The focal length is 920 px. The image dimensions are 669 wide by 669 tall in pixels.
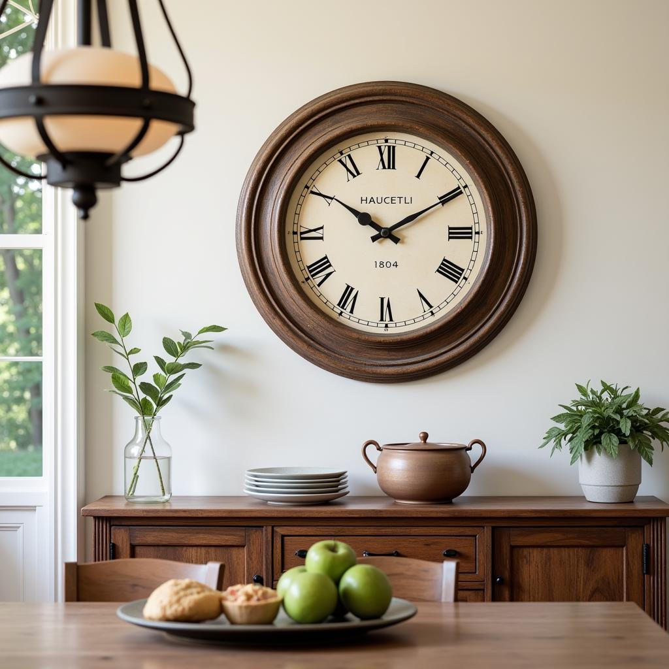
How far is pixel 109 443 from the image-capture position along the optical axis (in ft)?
11.1

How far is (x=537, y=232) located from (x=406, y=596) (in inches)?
63.4

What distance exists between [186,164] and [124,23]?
57 cm

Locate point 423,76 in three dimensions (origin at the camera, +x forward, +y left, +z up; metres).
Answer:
(3.34, -0.32, 0.94)

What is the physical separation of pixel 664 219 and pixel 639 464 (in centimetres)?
90

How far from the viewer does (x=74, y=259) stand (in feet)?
10.8

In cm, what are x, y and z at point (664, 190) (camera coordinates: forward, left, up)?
(331, -119, 52)

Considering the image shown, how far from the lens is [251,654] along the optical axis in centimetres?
158

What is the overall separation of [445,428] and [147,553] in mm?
1123

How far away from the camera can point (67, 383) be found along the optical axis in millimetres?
3273

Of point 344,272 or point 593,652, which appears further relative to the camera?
point 344,272

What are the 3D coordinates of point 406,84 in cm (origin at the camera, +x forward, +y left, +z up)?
(328, -26, 89)

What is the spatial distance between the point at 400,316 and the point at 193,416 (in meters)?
0.84

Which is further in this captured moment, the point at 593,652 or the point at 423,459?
the point at 423,459

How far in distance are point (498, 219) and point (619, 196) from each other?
0.46m

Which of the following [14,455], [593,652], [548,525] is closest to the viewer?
[593,652]

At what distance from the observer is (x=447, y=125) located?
10.8 feet

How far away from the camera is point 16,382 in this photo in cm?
381

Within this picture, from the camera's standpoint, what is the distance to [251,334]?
3.35 meters

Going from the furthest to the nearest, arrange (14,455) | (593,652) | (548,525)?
(14,455) > (548,525) > (593,652)

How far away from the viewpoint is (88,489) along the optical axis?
3363 millimetres

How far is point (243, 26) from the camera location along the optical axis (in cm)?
338
